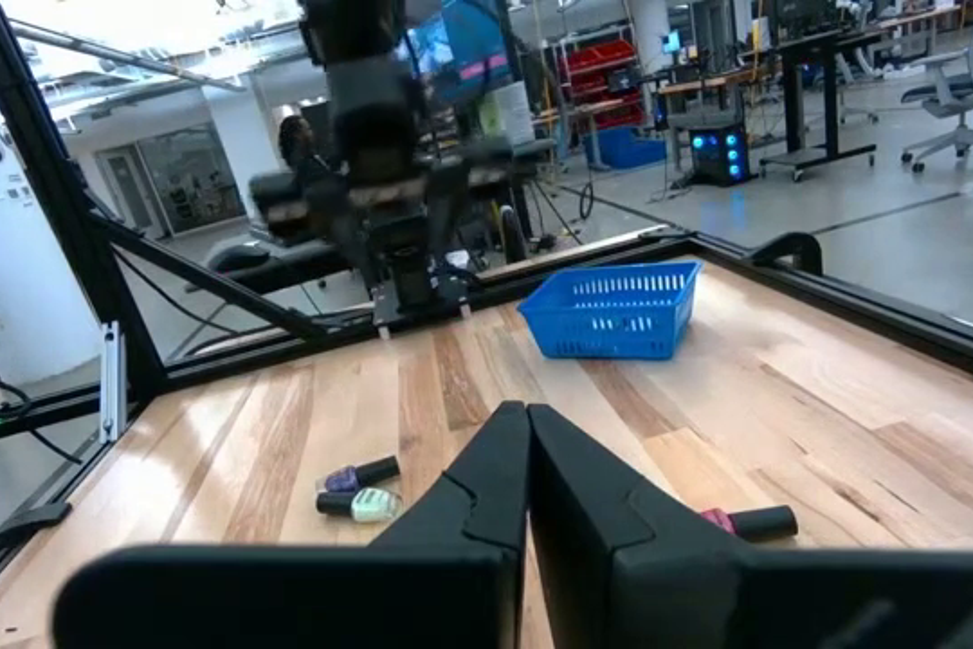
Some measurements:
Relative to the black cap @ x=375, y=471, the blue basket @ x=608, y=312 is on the right in the image.
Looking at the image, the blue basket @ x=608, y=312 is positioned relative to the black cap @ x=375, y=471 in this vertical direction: up.
